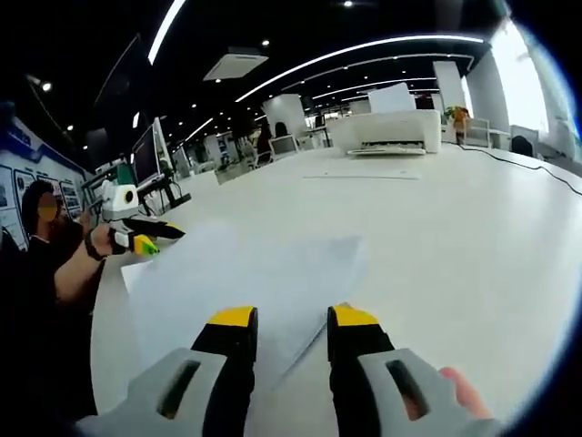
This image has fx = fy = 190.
Prompt: Identify whichever of the spot at (x=340, y=194) and the spot at (x=419, y=135) lies farther from the camera. Answer in a sentence.
Response: That would be the spot at (x=419, y=135).

Prompt: Where along the depth axis is the spot at (x=247, y=185), counting from the camera? Answer in a sentence.
Response: The depth is 61.4 cm.

Prompt: How far from the camera would you say the spot at (x=216, y=296) is? Answer in a sentence.
Response: It's 16.8 cm away.

Prompt: Guess how far the spot at (x=336, y=288) is from the lens. Tell me briefly.
Response: Close to 14.6 cm.

Prompt: Estimate how far from the lens the spot at (x=156, y=326) is. Tell me briefly.
Response: 13.6 cm, roughly.

Prompt: Need depth of the spot at (x=339, y=170) from the camera. Tell me briefly.
Response: 49.1 cm from the camera.

Prompt: what is distance between the spot at (x=247, y=185) and the spot at (x=340, y=194)
Tell me briefly.
Response: Roughly 37.2 cm.

